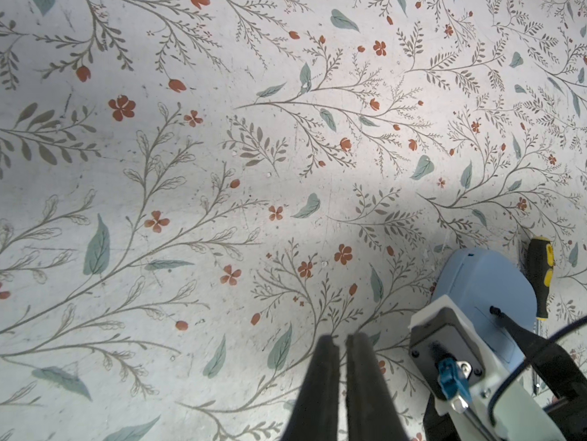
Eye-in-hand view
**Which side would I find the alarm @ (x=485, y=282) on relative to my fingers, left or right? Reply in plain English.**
Relative to my fingers, the alarm @ (x=485, y=282) is on my right.

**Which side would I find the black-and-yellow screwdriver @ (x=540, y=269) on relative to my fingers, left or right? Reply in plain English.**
Relative to my fingers, the black-and-yellow screwdriver @ (x=540, y=269) is on my right.

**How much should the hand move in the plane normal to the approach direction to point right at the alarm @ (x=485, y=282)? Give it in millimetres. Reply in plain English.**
Aligning the claw with the alarm @ (x=485, y=282) in the gripper's own frame takes 127 millimetres right and 102 millimetres down.

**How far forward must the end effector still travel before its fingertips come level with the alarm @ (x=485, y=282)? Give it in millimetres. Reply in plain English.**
Only counting the approach direction, the alarm @ (x=485, y=282) is forward of the fingertip plane by 130 millimetres.

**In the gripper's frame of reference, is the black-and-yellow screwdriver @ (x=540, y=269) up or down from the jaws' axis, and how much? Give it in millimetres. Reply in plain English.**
The gripper's vertical error to the black-and-yellow screwdriver @ (x=540, y=269), expressed in its own frame, is 140 millimetres down.

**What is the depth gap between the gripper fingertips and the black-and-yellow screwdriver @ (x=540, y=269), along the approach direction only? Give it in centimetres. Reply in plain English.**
The gripper's remaining advance to be level with the black-and-yellow screwdriver @ (x=540, y=269) is 19 centimetres.

